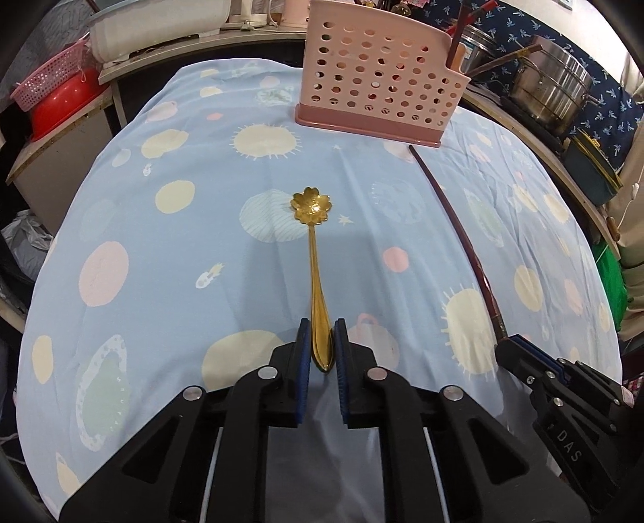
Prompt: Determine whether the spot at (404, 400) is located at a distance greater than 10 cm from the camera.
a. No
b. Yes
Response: a. No

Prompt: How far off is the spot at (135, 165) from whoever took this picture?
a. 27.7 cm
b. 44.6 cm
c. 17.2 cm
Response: c. 17.2 cm

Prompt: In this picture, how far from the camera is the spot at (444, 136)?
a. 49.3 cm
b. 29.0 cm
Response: b. 29.0 cm

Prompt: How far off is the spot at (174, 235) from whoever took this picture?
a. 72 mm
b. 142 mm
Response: b. 142 mm

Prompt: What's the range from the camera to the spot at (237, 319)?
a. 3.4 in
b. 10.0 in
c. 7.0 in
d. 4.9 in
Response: d. 4.9 in

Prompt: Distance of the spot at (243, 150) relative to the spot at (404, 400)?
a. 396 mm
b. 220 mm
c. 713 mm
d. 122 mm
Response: b. 220 mm

